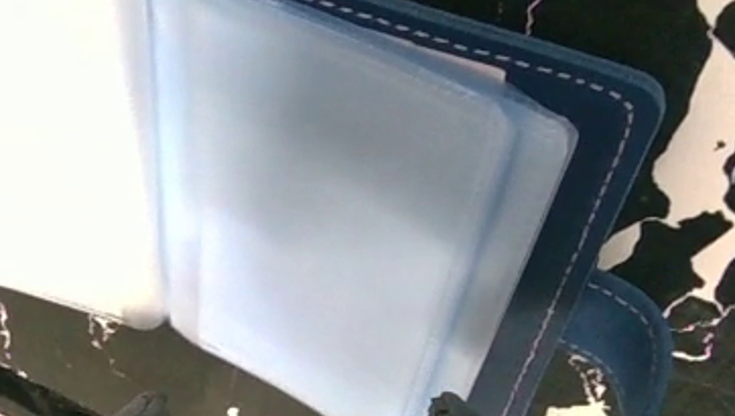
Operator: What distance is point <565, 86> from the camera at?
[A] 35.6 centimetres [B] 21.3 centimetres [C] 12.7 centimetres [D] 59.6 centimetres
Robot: C
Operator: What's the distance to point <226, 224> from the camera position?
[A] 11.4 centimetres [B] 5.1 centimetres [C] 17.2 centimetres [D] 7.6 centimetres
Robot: C
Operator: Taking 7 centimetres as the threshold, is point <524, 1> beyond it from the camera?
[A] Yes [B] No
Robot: A
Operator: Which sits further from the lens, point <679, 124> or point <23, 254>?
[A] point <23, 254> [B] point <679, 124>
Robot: A
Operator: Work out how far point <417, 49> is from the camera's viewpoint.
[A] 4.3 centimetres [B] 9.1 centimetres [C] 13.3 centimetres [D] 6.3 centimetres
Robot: C
